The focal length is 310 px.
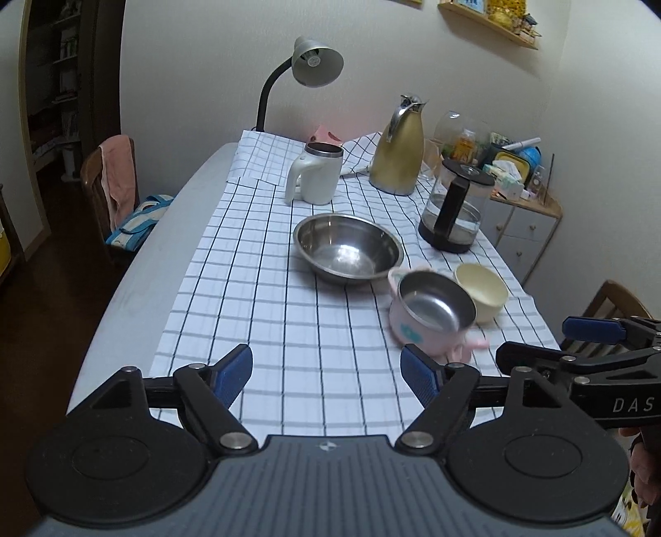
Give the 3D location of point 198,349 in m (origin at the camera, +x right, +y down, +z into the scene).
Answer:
(-0.165, 0.096, 0.366)

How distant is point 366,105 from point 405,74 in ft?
0.677

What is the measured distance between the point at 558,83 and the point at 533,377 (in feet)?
5.206

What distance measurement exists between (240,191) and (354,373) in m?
0.522

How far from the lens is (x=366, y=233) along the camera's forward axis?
57.5 cm

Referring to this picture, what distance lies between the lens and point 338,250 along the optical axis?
22.43 inches

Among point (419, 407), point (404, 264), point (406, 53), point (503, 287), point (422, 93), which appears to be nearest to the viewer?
point (419, 407)

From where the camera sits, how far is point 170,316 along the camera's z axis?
0.396 meters

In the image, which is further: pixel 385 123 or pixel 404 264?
pixel 385 123

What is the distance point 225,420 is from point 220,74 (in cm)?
119.9

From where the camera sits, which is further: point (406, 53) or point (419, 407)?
point (406, 53)

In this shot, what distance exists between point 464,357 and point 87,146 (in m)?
3.014

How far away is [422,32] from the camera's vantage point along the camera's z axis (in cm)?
85.4

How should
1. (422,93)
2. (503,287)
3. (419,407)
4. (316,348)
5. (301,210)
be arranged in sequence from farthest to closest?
1. (422,93)
2. (301,210)
3. (503,287)
4. (316,348)
5. (419,407)

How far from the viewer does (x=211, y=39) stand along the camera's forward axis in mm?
815

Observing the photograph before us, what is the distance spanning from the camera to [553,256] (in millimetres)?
1092

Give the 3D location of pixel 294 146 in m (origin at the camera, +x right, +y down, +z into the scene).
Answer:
(-0.100, -0.395, 0.894)

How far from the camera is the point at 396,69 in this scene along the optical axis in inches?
37.54

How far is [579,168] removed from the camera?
89.8 centimetres

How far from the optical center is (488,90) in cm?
99.6

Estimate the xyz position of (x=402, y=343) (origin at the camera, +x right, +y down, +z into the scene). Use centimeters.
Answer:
(10.9, 9.9, 42.9)

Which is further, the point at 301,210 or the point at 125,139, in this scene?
the point at 125,139

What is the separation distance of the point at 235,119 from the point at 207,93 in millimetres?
157
